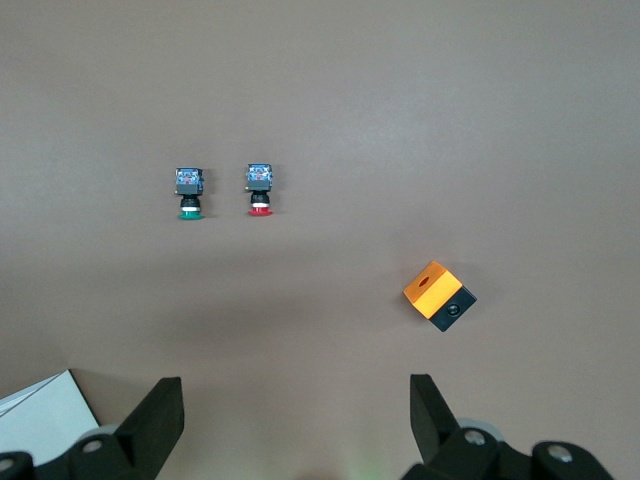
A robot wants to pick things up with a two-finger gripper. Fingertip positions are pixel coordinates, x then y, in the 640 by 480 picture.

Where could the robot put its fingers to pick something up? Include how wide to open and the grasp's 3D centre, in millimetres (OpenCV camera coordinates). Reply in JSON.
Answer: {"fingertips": [[244, 189], [278, 190]], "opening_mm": 54, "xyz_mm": [-97, -82, 611]}

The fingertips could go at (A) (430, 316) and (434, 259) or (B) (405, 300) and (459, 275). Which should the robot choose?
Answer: B

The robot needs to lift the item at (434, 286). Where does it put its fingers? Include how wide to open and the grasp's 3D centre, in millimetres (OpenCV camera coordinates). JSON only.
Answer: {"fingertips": [[418, 314], [460, 277]], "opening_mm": 85, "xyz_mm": [179, 84, 593]}

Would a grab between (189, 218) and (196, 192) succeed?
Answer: No

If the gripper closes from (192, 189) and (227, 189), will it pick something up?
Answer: No

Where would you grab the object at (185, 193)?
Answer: [[190, 164], [196, 221]]

